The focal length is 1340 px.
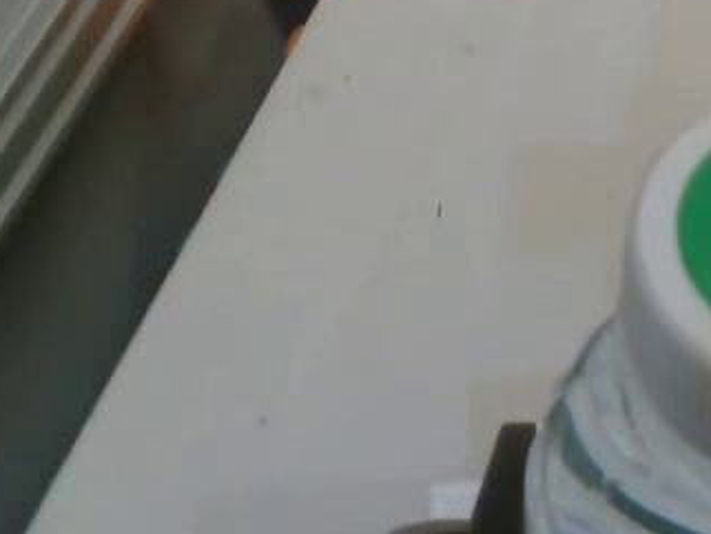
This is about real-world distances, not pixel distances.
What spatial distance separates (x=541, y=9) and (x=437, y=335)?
5.99 inches

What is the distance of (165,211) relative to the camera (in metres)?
0.861

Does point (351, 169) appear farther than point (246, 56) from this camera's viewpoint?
No

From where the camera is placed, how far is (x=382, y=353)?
481 millimetres

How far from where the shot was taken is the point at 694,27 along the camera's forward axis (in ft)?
1.726

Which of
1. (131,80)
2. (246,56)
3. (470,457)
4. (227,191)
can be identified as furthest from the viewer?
(246,56)

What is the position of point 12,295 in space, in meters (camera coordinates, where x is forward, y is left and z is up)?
(0.726, 0.179, -0.015)

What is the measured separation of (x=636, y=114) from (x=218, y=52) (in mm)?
429

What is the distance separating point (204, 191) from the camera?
0.905m

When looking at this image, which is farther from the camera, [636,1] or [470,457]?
[636,1]

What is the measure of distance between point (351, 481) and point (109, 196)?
1.252 ft

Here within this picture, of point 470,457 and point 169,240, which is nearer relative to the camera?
point 470,457

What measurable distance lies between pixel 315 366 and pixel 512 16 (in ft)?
0.560

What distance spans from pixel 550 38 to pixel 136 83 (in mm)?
333

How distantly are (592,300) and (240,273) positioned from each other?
13.2 cm

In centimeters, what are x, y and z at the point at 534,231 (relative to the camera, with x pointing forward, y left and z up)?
(49.4, -6.7, 1.3)

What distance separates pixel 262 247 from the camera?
51.2 centimetres

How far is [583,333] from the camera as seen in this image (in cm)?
47.0

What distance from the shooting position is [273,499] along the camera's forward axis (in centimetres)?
46.2

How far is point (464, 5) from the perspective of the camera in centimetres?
55.2

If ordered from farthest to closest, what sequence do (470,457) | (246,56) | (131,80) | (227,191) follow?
1. (246,56)
2. (131,80)
3. (227,191)
4. (470,457)

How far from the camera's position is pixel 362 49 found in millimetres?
550

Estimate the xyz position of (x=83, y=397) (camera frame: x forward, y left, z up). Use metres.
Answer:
(0.818, 0.161, -0.078)
